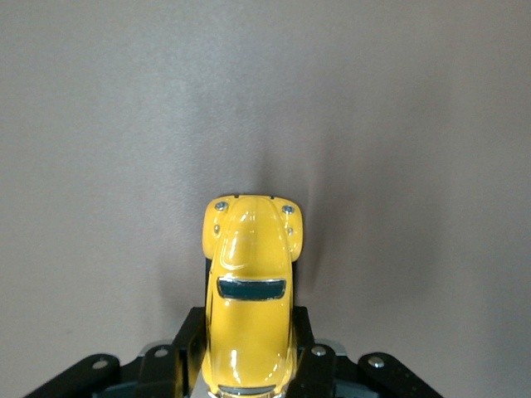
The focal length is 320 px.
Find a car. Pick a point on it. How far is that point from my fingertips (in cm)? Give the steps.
Where the fingertips would meet: at (247, 324), depth ≈ 16.4 cm
Car: at (251, 231), depth ≈ 13.7 cm
Ahead = object depth - fingertip depth = 13.7 - 16.4 = -2.7 cm
Right of the fingertips ≈ 0.3 cm
Down from the fingertips ≈ -5.0 cm
Distance = sqrt(ahead^2 + right^2 + down^2) = sqrt((-2.7)^2 + 0.3^2 + (-5.0)^2) = 5.7 cm
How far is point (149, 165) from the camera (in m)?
0.16
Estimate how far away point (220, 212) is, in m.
0.14
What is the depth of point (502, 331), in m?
0.17
